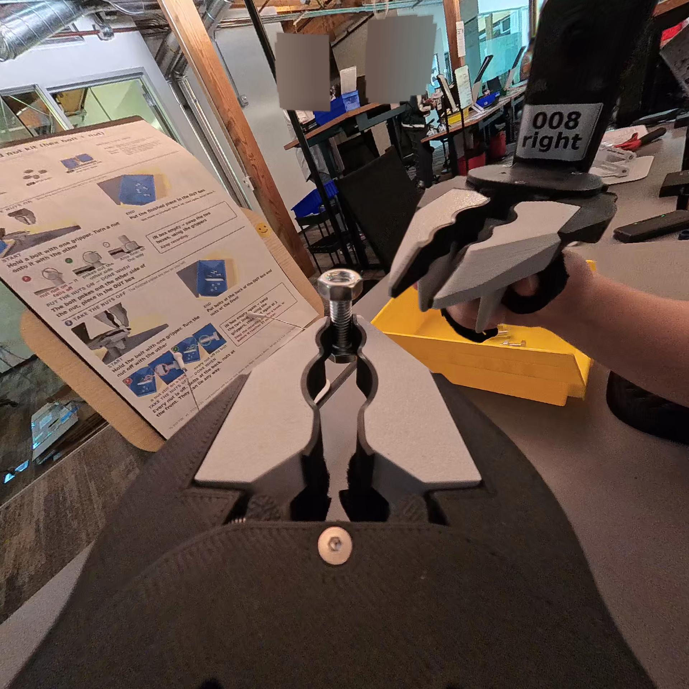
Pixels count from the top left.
Question: The point at 357,99 is how far from the camera (cm)? Format: JSON
Answer: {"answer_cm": 209.0}

Question: what's the gap in depth from the point at 178,7 to the point at 16,369
Use cm. Format: JSON
Answer: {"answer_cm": 284.1}

Question: i need the depth for the point at 225,523
Use cm. Format: JSON
Answer: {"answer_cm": 5.7}

Question: Estimate the camera's range to the point at 109,235. Use cm. Format: JSON
Answer: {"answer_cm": 36.2}

